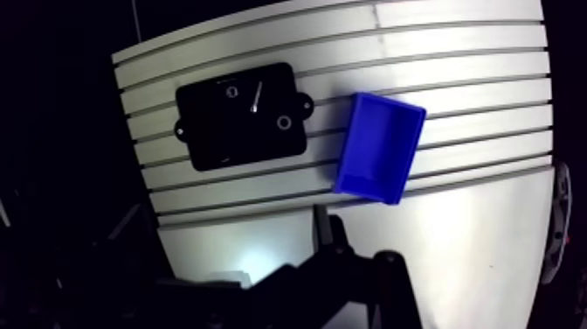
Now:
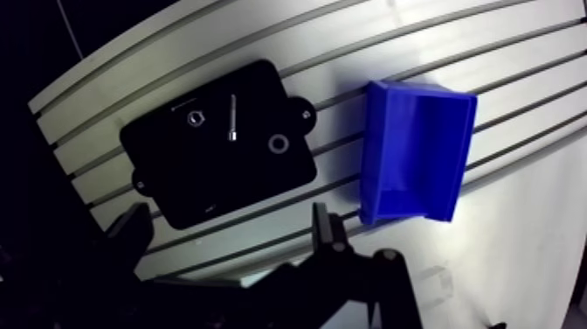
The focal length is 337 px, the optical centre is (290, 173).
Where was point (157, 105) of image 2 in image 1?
[207, 78]
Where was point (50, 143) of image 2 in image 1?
[119, 87]
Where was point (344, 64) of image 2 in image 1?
[340, 77]
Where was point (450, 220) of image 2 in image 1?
[398, 204]
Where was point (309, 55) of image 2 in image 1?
[317, 66]
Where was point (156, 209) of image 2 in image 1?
[187, 153]
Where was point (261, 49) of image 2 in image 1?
[285, 55]
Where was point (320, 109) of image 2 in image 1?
[317, 105]
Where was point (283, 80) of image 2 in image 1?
[296, 79]
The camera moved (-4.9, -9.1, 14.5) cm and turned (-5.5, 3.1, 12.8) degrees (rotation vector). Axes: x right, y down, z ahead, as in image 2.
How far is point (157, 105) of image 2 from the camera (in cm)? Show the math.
Same point in image 1: (207, 78)
Lens distortion: too large to triangulate
Depth by eye: about 36.3 cm
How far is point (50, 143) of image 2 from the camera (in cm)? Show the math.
Same point in image 1: (119, 87)
Lens distortion: too large to triangulate
Depth by eye: about 37.1 cm
